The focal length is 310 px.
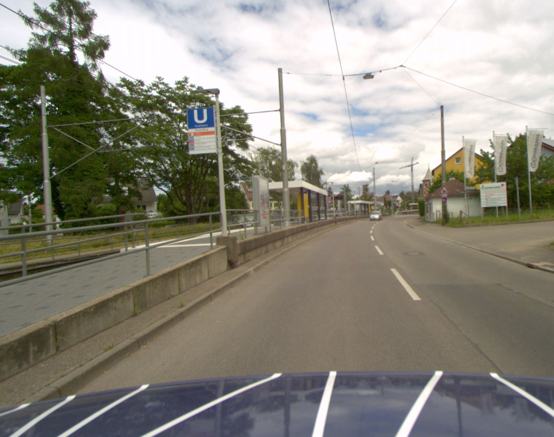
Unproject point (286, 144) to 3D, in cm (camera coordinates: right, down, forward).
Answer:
(69, -394, 1687)

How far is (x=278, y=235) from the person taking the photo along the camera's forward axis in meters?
13.1

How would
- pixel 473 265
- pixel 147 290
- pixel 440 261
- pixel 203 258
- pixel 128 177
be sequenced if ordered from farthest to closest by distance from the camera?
pixel 128 177 → pixel 440 261 → pixel 473 265 → pixel 203 258 → pixel 147 290

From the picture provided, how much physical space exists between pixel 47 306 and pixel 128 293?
90 cm

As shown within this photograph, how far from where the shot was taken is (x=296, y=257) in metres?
12.1

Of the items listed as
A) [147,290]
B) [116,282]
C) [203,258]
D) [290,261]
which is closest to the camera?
[147,290]

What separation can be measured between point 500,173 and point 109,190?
31.9m

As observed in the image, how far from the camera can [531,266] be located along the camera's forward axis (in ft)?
24.3

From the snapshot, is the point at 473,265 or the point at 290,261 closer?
the point at 473,265

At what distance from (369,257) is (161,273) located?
7.18 meters

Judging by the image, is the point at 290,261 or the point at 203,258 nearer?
the point at 203,258

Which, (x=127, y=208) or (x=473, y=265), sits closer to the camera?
(x=473, y=265)

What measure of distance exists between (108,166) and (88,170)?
11.5 ft

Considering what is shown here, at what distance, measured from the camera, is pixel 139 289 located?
532 cm

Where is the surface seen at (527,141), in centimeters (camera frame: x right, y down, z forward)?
(2306, -711, 2495)

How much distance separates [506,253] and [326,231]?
15.7 metres

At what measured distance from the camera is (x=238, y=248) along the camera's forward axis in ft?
29.0

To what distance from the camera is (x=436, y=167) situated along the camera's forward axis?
5115 cm

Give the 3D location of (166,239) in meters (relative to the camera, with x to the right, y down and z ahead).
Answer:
(-8.09, 1.66, 26.18)

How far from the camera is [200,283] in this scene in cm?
681

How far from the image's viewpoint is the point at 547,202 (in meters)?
26.6

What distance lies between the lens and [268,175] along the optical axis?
2184 inches

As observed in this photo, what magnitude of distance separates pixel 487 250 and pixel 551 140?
34940 mm
